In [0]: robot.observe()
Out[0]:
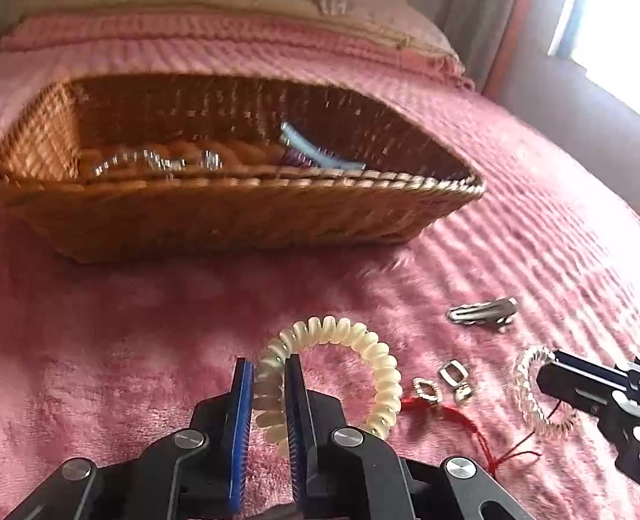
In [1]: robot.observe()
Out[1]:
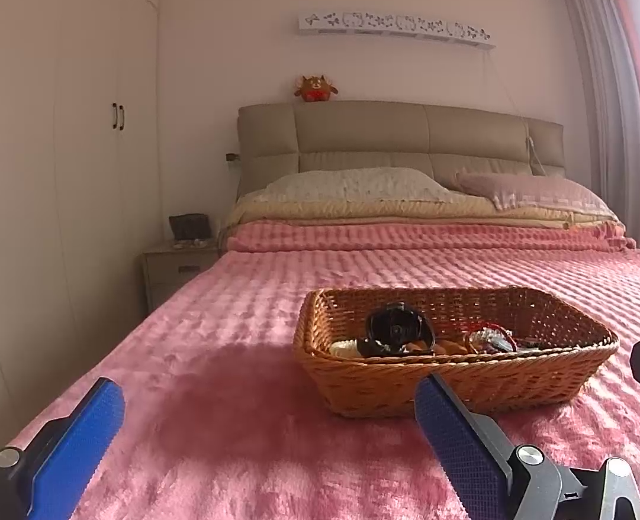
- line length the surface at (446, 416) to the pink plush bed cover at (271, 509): 14.0 cm.
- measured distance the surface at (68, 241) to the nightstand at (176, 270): 61.9 cm.
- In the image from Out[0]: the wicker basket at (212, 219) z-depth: 15.7 cm.
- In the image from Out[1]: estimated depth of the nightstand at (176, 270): 165.7 cm.
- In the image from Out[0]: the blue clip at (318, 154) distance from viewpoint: 25.2 cm.
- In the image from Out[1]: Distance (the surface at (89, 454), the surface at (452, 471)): 10.0 cm.
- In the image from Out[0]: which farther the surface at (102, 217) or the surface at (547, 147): The surface at (547, 147).
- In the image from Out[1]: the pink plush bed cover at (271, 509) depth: 17.2 cm.
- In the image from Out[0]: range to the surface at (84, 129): 22.7 cm.
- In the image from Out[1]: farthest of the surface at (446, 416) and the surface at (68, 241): The surface at (68, 241).
